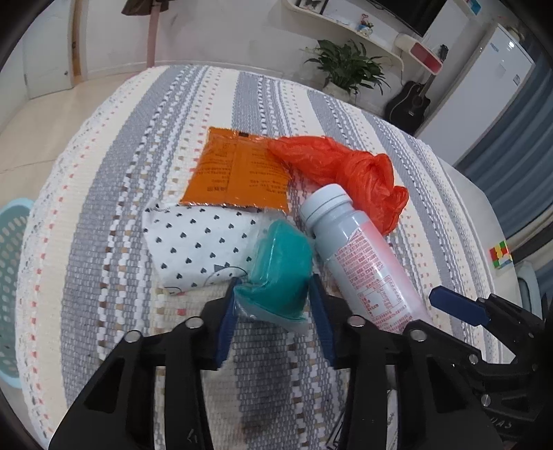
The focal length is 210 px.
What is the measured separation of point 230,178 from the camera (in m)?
0.151

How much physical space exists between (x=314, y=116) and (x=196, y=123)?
17.5cm

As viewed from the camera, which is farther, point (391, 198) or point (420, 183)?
point (420, 183)

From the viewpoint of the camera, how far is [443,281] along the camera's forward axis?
0.204m

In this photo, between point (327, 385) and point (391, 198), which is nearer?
point (327, 385)

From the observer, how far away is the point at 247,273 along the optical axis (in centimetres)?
13.7

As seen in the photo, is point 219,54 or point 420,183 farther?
point 219,54

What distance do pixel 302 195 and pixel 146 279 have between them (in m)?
0.145

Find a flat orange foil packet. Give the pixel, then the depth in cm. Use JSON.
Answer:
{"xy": [235, 173], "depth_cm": 15.5}

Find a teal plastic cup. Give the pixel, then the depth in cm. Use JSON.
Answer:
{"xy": [282, 273], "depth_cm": 11.4}

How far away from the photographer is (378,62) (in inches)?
43.60

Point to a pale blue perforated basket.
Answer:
[12, 277]

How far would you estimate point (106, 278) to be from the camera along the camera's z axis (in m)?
0.102

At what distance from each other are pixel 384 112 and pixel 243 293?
2.037 m

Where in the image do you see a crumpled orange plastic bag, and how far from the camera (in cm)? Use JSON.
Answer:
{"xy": [346, 170], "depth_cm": 16.4}

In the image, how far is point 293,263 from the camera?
12.0 cm

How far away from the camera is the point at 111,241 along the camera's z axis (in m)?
0.114

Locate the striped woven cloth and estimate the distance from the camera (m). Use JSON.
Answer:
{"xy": [104, 215], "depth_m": 0.120}

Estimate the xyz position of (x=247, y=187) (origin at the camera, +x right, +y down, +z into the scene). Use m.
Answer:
(-0.021, -0.030, 0.149)

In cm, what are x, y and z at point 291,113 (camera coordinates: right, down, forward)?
(1.9, -15.9, 26.3)

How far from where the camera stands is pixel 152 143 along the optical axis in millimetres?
162

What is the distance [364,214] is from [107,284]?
0.178 m
